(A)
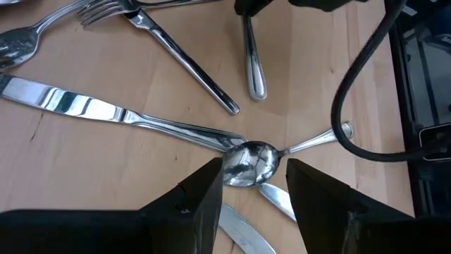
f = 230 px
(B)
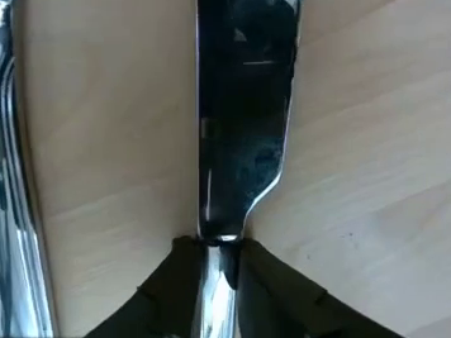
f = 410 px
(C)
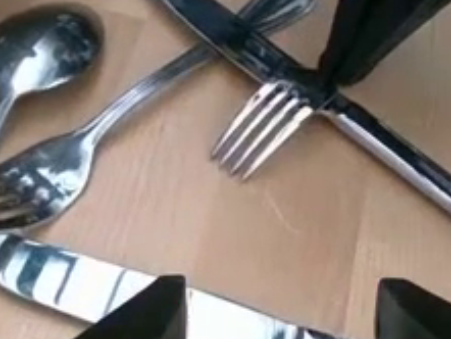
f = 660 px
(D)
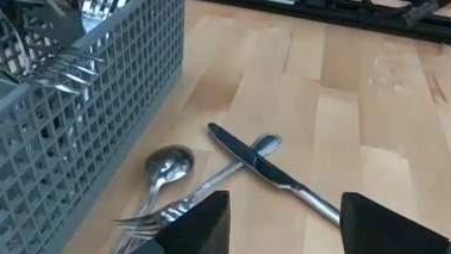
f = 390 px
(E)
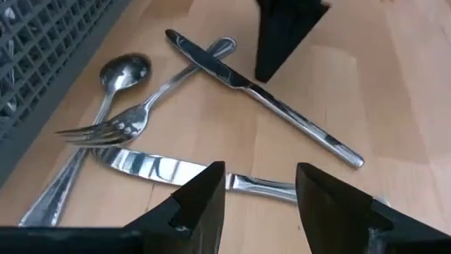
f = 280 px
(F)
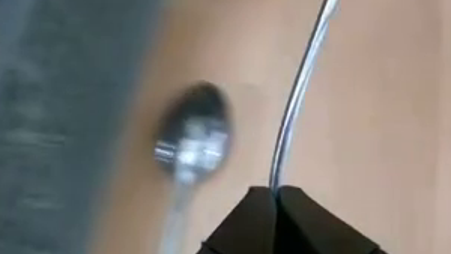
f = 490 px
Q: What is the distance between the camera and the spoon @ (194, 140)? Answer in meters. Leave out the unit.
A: 0.256
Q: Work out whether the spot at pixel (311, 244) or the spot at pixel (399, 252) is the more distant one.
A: spot at pixel (399, 252)
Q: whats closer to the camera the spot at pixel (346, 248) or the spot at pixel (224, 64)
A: spot at pixel (346, 248)
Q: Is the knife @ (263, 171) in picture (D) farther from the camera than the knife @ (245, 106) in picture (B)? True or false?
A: True
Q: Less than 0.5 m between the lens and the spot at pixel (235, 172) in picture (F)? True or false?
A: True
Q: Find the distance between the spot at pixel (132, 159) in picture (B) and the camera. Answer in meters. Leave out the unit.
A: 0.083
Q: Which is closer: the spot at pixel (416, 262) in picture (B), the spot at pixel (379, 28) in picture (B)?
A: spot at pixel (379, 28) in picture (B)
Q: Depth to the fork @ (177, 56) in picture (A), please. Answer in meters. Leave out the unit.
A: 0.217
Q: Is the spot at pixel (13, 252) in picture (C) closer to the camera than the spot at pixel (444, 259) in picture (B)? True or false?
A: False
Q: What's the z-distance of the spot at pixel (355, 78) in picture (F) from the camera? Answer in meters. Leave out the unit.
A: 0.268
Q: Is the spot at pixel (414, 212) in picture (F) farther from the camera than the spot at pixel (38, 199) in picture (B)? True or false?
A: True
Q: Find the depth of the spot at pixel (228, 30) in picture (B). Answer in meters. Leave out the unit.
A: 0.075
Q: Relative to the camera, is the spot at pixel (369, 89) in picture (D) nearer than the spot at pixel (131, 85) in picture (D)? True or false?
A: False
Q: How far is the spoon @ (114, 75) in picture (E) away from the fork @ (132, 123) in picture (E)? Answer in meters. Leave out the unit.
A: 0.055
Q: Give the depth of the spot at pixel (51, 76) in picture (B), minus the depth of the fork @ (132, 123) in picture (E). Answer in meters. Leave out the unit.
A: -0.147
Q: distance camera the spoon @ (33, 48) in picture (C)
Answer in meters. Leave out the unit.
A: 0.234
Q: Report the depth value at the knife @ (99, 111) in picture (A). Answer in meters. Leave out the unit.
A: 0.178
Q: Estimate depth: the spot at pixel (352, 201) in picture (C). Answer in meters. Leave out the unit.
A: 0.219
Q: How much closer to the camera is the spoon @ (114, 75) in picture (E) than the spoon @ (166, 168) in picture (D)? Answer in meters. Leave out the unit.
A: 0.083
